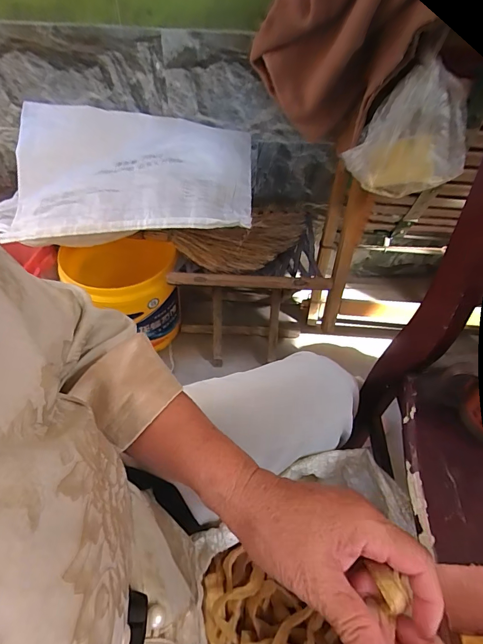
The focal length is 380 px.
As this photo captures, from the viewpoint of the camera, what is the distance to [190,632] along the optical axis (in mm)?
252

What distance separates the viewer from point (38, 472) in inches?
5.61

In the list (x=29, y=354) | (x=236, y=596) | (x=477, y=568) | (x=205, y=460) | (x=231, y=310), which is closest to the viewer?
(x=29, y=354)

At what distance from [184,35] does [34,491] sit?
2.745ft

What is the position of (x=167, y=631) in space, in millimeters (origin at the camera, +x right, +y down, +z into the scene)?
(-45, 189, 232)

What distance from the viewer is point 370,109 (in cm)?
58.9

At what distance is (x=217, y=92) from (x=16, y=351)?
0.79 metres

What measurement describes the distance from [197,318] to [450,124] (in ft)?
2.41

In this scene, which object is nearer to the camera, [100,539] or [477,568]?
[100,539]

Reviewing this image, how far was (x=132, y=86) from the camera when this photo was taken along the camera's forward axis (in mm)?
786

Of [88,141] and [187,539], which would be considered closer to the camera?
[187,539]

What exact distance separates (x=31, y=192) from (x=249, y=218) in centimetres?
47.2

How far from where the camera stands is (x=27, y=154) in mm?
808

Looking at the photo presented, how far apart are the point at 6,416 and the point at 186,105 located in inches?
32.39

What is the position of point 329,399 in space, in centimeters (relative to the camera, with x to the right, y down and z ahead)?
(10.1, 8.8, 43.4)

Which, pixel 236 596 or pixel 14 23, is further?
pixel 14 23

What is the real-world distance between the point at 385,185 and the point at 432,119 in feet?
0.40

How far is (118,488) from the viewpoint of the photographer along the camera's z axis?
200 mm

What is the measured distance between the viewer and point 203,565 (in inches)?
17.02

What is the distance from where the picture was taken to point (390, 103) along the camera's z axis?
0.57m

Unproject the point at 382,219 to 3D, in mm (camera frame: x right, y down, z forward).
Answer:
(321, -234, 869)

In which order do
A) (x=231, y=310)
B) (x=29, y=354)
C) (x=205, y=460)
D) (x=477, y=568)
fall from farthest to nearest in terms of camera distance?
(x=231, y=310), (x=477, y=568), (x=205, y=460), (x=29, y=354)

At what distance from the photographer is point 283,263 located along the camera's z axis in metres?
0.75
